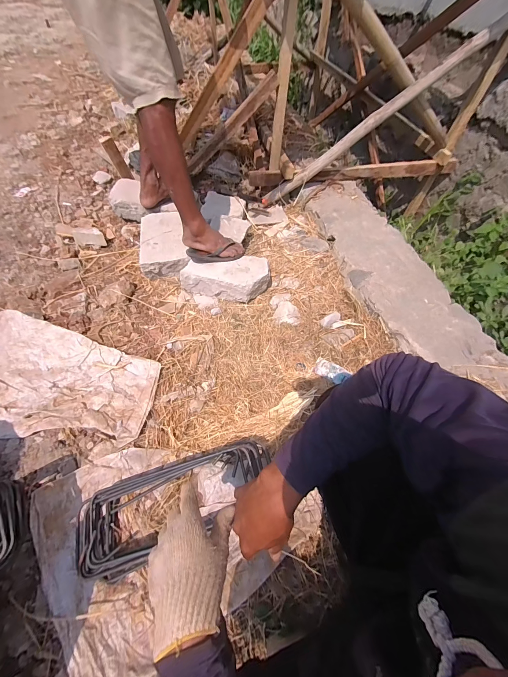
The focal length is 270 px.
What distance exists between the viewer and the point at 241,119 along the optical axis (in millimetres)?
1297

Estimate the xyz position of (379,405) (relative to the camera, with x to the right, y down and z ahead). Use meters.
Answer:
(0.147, 0.079, 0.316)

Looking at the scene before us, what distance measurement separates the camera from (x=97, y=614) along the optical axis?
0.585 metres

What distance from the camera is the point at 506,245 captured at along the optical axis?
51.81 inches

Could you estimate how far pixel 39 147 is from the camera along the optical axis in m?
1.908

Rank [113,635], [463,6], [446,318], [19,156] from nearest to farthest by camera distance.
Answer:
[113,635]
[446,318]
[463,6]
[19,156]

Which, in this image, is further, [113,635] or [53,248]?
[53,248]

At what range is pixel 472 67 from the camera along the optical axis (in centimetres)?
164.6

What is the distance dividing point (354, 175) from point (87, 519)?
1.905 metres

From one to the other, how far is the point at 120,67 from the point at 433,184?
74.02 inches

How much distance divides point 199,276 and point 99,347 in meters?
0.424

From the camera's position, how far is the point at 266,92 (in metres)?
1.237

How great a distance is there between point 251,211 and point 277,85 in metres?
0.533

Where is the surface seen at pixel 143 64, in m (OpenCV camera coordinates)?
(-0.291, -0.721, 0.709)

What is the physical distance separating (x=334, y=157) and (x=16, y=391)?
1679 mm

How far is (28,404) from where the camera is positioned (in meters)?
0.815

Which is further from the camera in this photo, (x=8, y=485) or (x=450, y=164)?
(x=450, y=164)

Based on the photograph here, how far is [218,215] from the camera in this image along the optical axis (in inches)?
49.57

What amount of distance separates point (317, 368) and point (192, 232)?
0.660 m

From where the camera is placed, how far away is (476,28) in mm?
1631

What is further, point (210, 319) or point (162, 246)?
point (162, 246)

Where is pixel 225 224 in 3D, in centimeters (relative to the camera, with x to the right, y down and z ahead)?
(-12.6, -51.5, 121.1)

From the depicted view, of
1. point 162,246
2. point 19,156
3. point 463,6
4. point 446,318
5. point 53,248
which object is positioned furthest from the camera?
point 19,156
